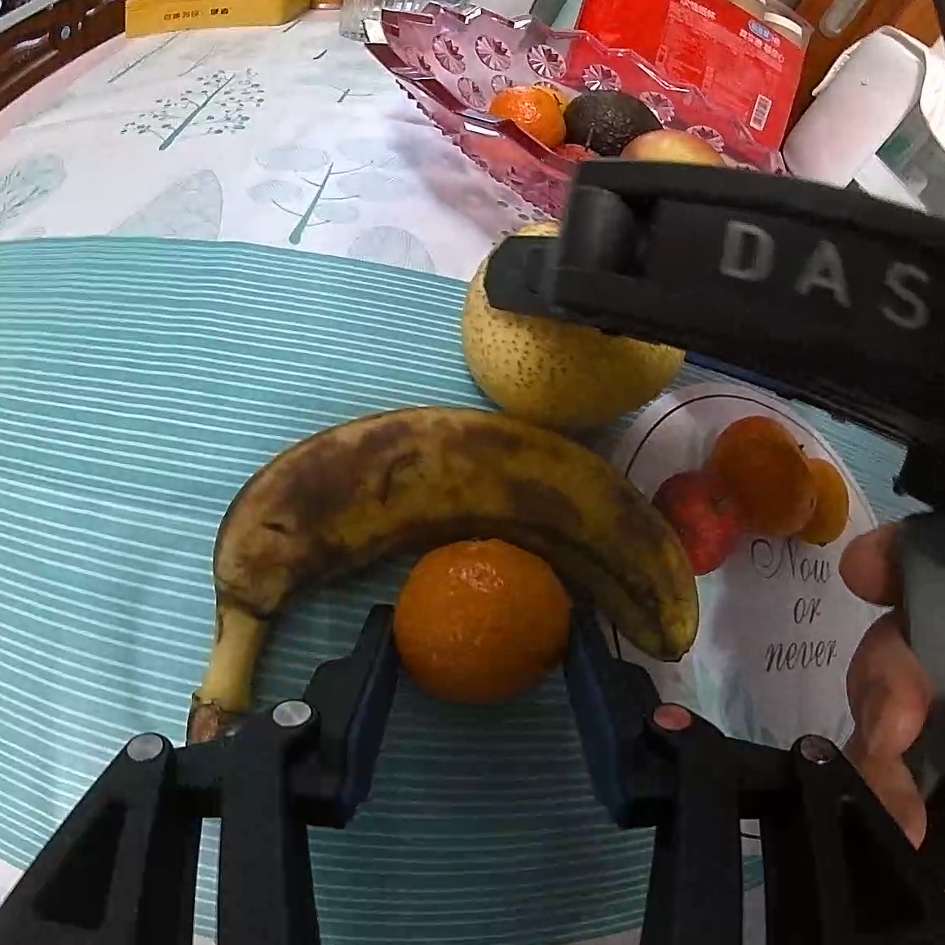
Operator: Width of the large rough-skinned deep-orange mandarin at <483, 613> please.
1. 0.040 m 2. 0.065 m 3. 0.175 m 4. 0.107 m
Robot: 1.
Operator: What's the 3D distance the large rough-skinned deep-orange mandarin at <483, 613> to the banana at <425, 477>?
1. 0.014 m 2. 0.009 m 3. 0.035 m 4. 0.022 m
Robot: 3.
